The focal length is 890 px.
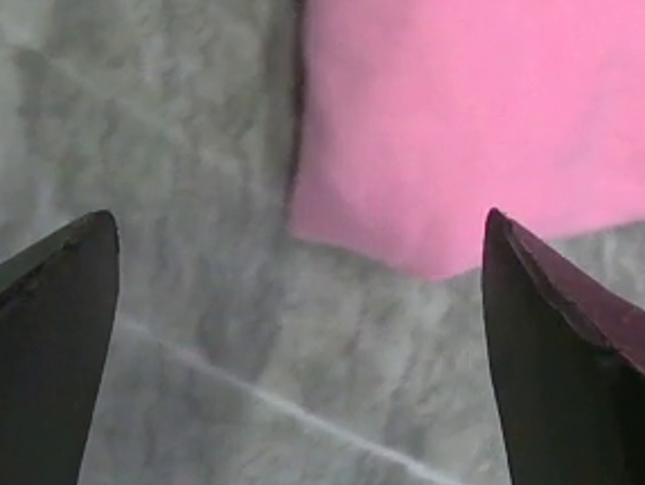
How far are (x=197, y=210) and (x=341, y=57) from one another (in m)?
0.044

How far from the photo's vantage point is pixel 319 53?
0.182 meters

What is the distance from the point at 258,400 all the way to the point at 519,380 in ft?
0.344

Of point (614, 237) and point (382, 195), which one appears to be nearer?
point (382, 195)

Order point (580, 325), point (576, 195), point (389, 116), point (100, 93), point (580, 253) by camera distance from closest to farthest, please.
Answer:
point (580, 325), point (100, 93), point (389, 116), point (576, 195), point (580, 253)

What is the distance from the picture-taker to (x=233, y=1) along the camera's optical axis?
17.3cm

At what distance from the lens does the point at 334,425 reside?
22.9 cm

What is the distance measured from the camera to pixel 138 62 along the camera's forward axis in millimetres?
170

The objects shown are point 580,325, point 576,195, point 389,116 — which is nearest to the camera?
point 580,325

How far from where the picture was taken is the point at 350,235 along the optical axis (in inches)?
7.96

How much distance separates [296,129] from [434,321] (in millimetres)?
67

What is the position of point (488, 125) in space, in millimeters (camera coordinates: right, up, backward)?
(37, 27, -199)

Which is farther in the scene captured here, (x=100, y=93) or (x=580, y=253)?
(x=580, y=253)

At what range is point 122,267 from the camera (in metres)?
0.188

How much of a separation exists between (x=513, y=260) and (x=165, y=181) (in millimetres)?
84

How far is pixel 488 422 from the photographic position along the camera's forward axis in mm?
252

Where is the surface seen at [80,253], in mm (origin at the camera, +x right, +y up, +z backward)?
(-35, -1, -129)

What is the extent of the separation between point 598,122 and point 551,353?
11.8 cm

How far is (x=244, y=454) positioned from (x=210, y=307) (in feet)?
0.139

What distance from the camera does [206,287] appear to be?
198mm

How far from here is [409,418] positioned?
0.239 metres

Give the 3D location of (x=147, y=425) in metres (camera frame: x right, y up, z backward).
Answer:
(-0.039, -0.041, -0.207)

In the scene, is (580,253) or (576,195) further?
(580,253)
